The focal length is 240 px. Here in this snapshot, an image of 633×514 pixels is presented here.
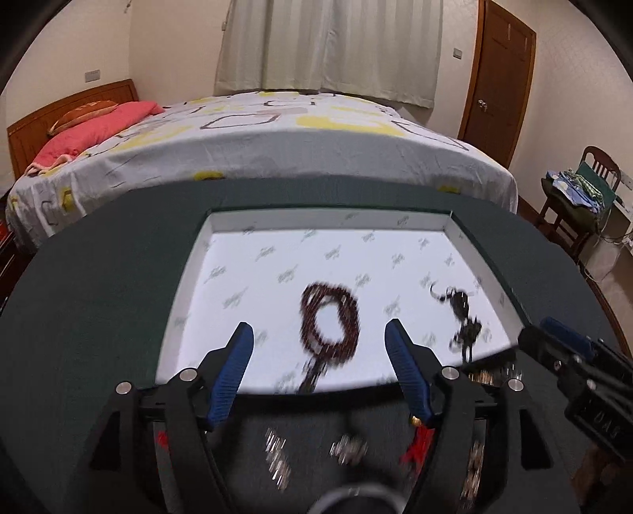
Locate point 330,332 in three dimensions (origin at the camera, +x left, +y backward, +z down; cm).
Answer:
(-0.9, -19.9, 5.7)

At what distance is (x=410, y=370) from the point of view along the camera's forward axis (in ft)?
0.269

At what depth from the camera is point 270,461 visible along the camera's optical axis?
0.119m

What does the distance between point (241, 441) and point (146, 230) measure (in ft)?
1.072

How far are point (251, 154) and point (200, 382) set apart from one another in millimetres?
493

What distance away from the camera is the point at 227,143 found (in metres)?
0.451

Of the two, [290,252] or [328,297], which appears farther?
[290,252]

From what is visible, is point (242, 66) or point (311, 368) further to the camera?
point (242, 66)

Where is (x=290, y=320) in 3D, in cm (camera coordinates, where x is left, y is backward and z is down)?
(2.5, -20.5, 4.8)

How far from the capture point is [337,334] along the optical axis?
198 millimetres

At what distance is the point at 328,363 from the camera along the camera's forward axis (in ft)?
0.581

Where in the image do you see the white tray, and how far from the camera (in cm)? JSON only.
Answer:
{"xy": [186, 277], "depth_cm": 20.4}

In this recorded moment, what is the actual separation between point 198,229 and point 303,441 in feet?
0.751

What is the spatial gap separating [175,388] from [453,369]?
3.86 inches

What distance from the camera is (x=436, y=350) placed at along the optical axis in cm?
18.8

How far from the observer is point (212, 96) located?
1422mm

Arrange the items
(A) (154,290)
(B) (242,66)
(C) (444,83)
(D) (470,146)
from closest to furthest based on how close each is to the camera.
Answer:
(A) (154,290), (D) (470,146), (B) (242,66), (C) (444,83)

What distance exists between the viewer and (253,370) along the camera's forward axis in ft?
0.553
